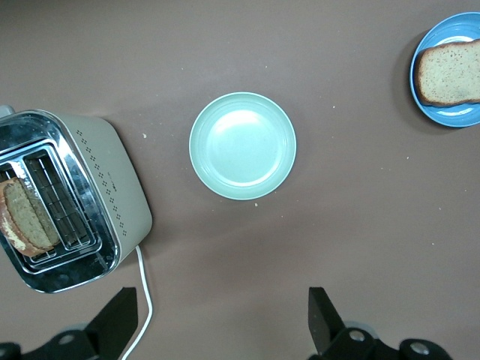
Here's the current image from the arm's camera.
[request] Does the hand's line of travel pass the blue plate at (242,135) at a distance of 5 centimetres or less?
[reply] no
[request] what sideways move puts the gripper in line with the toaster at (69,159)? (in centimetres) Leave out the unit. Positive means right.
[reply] -21.8
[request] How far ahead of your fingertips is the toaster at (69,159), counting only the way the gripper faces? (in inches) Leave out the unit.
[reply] 8.8
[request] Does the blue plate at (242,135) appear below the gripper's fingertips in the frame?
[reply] no
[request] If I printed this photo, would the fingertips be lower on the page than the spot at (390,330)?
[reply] no
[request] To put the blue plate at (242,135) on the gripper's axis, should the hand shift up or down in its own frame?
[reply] up
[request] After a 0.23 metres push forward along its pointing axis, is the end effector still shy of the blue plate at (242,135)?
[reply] yes
